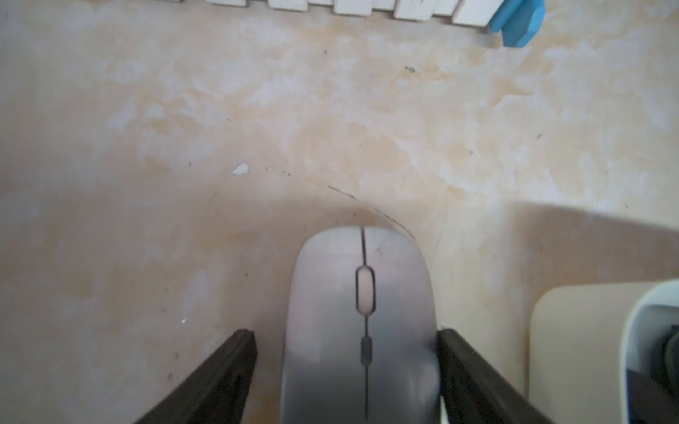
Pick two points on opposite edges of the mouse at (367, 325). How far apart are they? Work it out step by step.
Actual span ≈ 5.4 cm
Edge pixels: (285, 325), (435, 325)
Span in the image = 435 − 285 = 150 px
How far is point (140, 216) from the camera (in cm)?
10.2
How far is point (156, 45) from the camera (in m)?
0.114
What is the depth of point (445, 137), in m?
0.123
